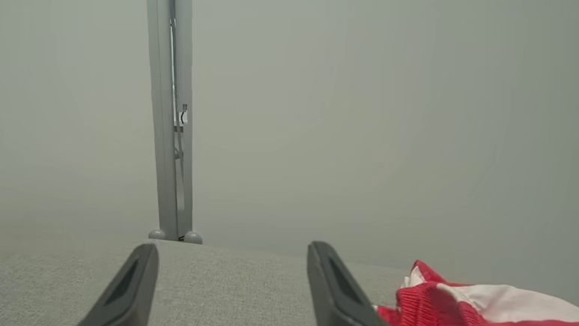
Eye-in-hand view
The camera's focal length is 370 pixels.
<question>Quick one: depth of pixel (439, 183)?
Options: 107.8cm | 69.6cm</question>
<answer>69.6cm</answer>
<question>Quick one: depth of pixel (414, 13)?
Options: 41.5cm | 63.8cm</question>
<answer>63.8cm</answer>
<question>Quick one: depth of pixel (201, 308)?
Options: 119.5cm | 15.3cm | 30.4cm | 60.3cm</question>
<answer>30.4cm</answer>
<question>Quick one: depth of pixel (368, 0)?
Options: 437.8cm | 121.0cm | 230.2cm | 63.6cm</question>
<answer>63.6cm</answer>
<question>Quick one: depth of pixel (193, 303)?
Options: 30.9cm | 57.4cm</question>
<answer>30.9cm</answer>
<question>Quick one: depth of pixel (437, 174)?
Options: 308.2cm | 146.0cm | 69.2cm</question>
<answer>69.2cm</answer>
